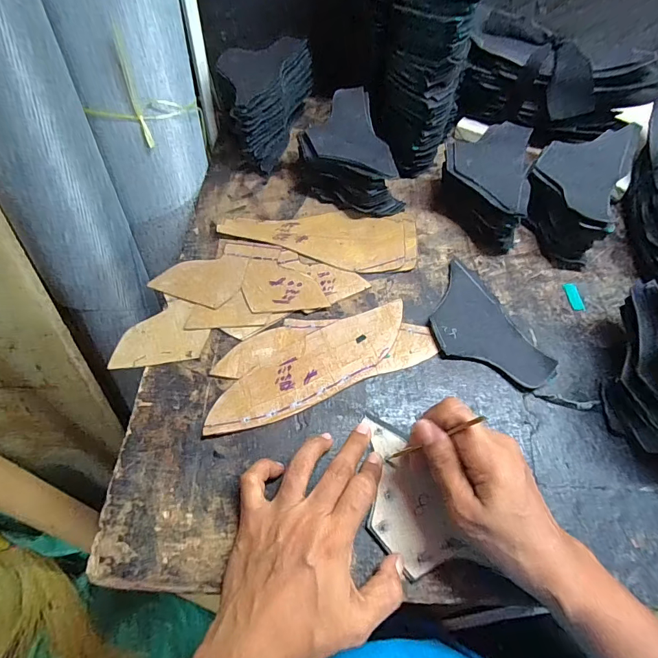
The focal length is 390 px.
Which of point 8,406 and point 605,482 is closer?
point 605,482

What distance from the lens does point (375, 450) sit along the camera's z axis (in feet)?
1.04

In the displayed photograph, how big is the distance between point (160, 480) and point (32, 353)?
0.928 feet

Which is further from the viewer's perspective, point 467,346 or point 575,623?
point 467,346

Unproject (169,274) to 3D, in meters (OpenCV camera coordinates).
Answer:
(-0.164, -0.056, 0.399)

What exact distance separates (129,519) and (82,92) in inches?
15.72

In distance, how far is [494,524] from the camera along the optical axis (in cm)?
22.6

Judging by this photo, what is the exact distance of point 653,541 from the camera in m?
0.29

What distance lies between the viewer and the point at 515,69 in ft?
1.48

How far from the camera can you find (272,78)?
0.45m

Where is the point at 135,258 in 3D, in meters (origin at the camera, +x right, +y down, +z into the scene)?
(-0.242, -0.088, 0.484)

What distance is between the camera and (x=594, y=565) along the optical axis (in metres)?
0.24

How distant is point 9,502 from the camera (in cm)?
43.1

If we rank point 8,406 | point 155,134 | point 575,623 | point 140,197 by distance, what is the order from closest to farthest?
point 575,623 < point 155,134 < point 140,197 < point 8,406

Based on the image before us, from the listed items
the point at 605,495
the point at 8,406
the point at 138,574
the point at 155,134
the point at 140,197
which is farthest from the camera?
the point at 8,406

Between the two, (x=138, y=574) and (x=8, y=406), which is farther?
(x=8, y=406)

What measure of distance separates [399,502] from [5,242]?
0.42 meters

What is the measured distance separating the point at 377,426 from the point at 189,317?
0.21 metres

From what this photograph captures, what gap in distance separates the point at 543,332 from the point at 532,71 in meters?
0.30

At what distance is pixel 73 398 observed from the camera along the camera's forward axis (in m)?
0.52

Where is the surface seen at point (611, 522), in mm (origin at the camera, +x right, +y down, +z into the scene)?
(217, 148, 298)

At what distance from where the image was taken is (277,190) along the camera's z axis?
1.561ft

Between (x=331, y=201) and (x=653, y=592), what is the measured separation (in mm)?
449
